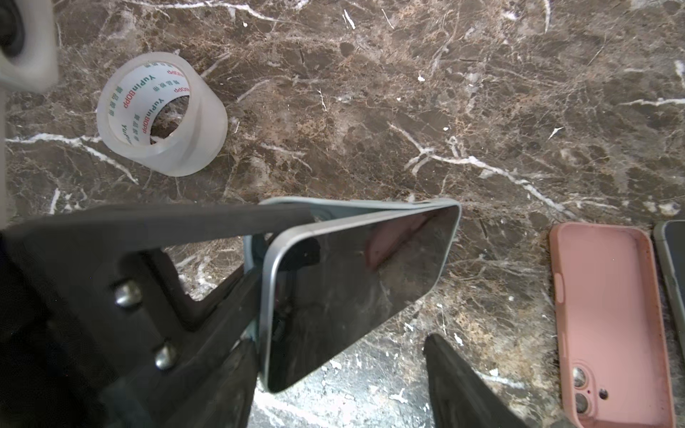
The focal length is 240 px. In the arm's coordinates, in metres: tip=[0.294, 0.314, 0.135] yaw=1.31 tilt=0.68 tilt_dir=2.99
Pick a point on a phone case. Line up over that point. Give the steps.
Phone case: pixel (610, 321)
Spot straight below the gripper: (347, 332)
Error right in the image ~ 0.208 m
Error up in the image ~ -0.009 m, after correcting for the viewing angle (in raw pixels, the point is above the landing spot)
Image right, in the arm's axes = (cos(yaw), sin(yaw)) = (cos(1.31), sin(1.31)) = (0.258, 0.966)
Image up, in the arm's axes = (-sin(yaw), cos(yaw)) = (-0.966, 0.258)
Move = error right * image right + error up * image up = 0.208 * (0.258, 0.966) + (-0.009) * (-0.966, 0.258) = (0.062, 0.199) m
Target = tip + move = (0.294, 0.314) + (0.062, 0.199) = (0.356, 0.513) m
Distance to move = sqrt(0.062**2 + 0.199**2) = 0.208 m
Lined up before moving (within 0.02 m)? 0.208 >= 0.02, so no
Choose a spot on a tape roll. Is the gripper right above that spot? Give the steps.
Tape roll: pixel (158, 76)
Spot straight below the gripper: (347, 332)
Error right in the image ~ -0.189 m
Error up in the image ~ 0.200 m
Image right, in the arm's axes = (cos(yaw), sin(yaw)) = (cos(1.31), sin(1.31)) = (0.258, 0.966)
Image up, in the arm's axes = (-sin(yaw), cos(yaw)) = (-0.966, 0.258)
Move = error right * image right + error up * image up = -0.189 * (0.258, 0.966) + 0.200 * (-0.966, 0.258) = (-0.242, -0.131) m
Target = tip + move = (0.294, 0.314) + (-0.242, -0.131) = (0.052, 0.183) m
Distance to move = sqrt((-0.242)**2 + (-0.131)**2) = 0.275 m
Lined up (within 0.02 m)? 0.275 >= 0.02, so no
